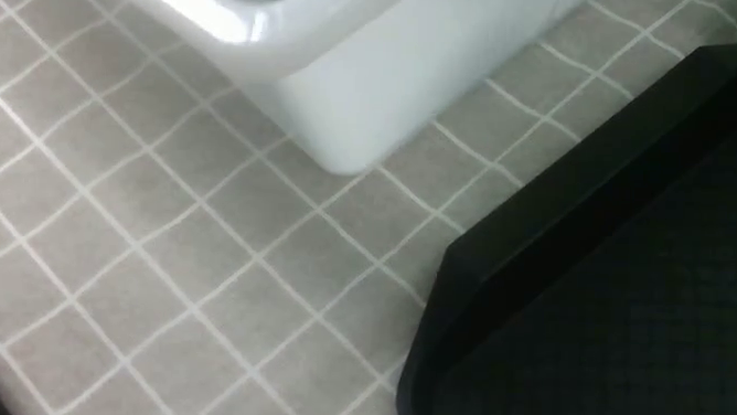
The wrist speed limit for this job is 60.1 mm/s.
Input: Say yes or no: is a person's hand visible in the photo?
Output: No, none visible.
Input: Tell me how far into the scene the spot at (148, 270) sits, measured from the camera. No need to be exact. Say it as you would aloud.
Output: five hundred seventeen millimetres
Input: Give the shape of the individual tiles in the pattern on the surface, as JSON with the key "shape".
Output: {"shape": "square"}
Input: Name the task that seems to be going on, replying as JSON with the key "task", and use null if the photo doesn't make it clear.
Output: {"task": null}
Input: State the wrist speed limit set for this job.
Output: 60.1 mm/s
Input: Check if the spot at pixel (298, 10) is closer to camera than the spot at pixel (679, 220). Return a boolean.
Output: true
